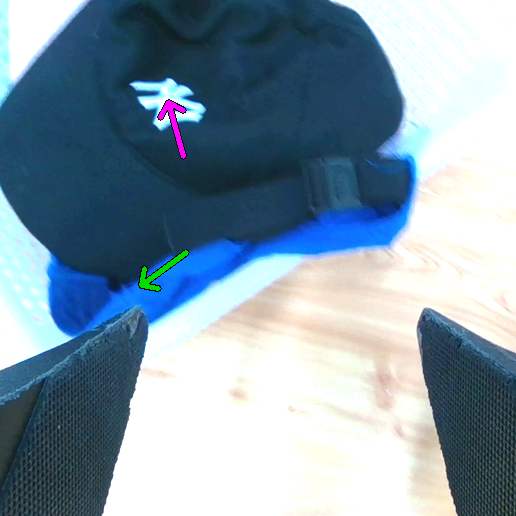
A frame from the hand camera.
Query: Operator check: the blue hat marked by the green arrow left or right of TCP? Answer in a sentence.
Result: From the hand's current position, the blue hat marked by the green arrow is to the left.
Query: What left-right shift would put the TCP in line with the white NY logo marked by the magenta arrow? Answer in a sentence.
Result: The arm's lateral step to align the jaws with the white NY logo marked by the magenta arrow is 6.2 centimeters to the left.
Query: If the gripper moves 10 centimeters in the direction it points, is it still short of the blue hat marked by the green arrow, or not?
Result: No.
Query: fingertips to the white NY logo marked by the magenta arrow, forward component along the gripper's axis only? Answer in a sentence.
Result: The white NY logo marked by the magenta arrow lies ahead of the gripper tips, along the gripper axis, by 14.2 centimeters.
